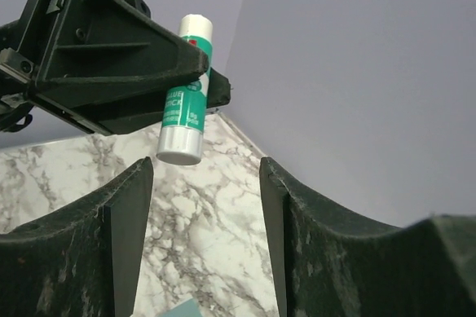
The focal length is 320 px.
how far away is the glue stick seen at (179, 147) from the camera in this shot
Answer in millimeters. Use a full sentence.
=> The glue stick seen at (179, 147) lies at roughly 132 mm from the camera.
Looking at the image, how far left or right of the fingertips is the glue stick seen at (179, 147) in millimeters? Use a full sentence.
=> The left/right displacement of the glue stick seen at (179, 147) relative to the tool tip is 10 mm left.
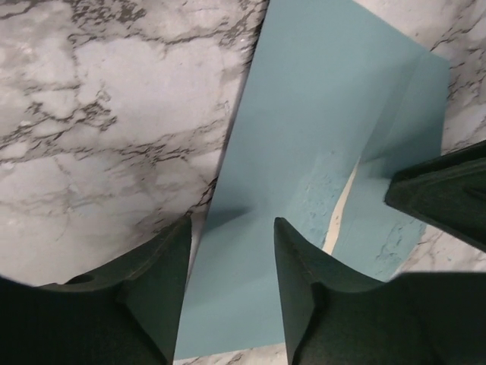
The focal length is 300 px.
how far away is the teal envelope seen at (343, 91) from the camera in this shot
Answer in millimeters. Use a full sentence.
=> The teal envelope seen at (343, 91) lies at roughly 164 mm from the camera.
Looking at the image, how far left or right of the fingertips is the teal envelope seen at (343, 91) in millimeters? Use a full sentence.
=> The left/right displacement of the teal envelope seen at (343, 91) relative to the tool tip is 61 mm right.
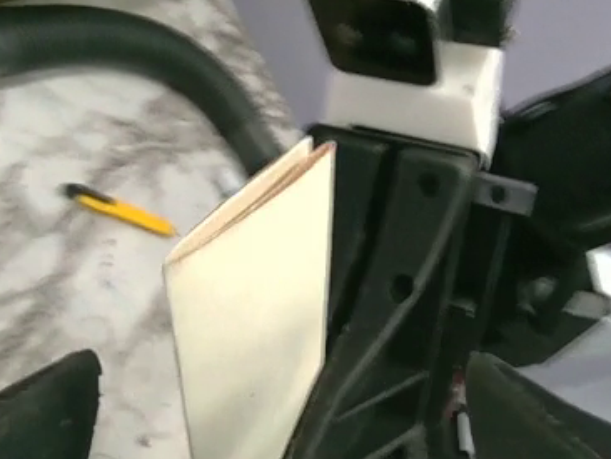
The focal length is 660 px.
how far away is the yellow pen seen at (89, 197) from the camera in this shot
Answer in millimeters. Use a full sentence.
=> The yellow pen seen at (89, 197) lies at roughly 505 mm from the camera.
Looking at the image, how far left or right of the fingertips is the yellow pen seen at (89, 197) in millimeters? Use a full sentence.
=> The left/right displacement of the yellow pen seen at (89, 197) relative to the tool tip is 164 mm left.
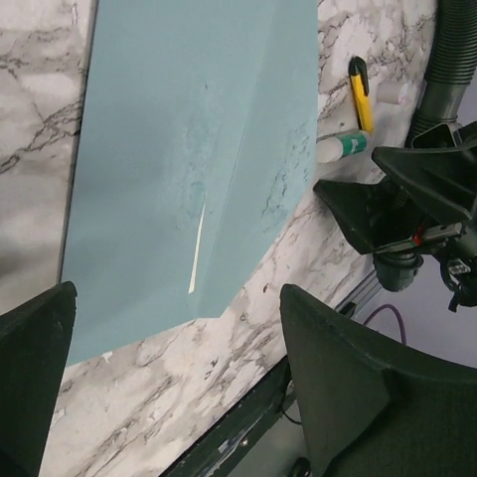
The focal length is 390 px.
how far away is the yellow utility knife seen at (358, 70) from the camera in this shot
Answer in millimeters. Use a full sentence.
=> The yellow utility knife seen at (358, 70) lies at roughly 304 mm from the camera.
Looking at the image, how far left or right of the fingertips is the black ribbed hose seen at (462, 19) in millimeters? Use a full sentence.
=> The left/right displacement of the black ribbed hose seen at (462, 19) relative to the tool tip is 279 mm right.
